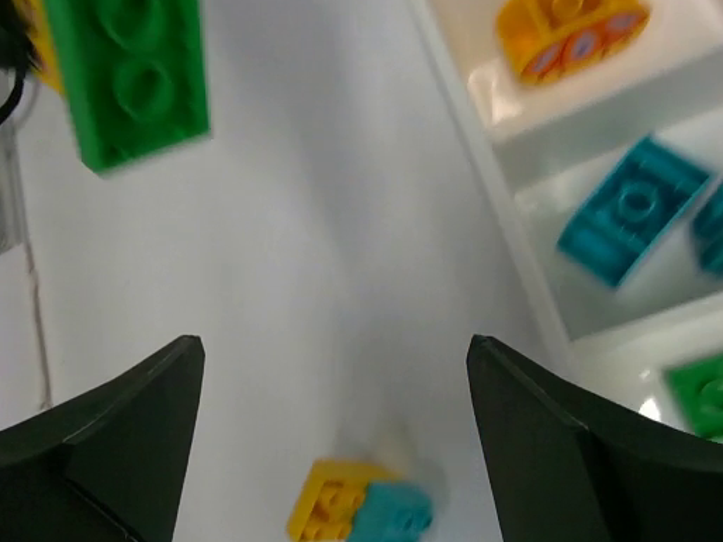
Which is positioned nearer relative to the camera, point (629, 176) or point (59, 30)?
point (59, 30)

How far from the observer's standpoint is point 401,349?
29.4 cm

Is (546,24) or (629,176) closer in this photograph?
(629,176)

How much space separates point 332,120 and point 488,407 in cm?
24.4

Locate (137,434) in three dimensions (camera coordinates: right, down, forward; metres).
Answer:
(-0.041, 0.030, 0.101)

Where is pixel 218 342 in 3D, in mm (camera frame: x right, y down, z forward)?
(-87, 43, 334)

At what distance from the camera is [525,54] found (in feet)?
0.86

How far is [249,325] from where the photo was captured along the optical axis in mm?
328

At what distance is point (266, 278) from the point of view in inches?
13.02

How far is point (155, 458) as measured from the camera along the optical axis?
11.0 centimetres

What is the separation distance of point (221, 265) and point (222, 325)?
3.8 centimetres

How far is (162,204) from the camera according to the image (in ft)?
1.22

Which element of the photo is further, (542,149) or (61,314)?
(61,314)

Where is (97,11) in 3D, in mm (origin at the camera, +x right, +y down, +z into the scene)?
(-51, -50, 104)

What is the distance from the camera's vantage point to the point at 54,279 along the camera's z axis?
393 mm

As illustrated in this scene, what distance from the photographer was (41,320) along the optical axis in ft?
1.28

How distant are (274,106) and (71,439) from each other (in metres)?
0.30

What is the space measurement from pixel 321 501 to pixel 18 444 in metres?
0.19

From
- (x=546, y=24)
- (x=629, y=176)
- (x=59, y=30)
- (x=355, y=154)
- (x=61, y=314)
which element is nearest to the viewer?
(x=59, y=30)

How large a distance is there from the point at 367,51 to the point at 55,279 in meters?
0.27

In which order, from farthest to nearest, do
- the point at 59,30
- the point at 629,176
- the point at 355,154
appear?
the point at 355,154 > the point at 629,176 > the point at 59,30

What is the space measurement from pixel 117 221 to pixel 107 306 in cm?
6.0

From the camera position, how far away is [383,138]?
1.055ft
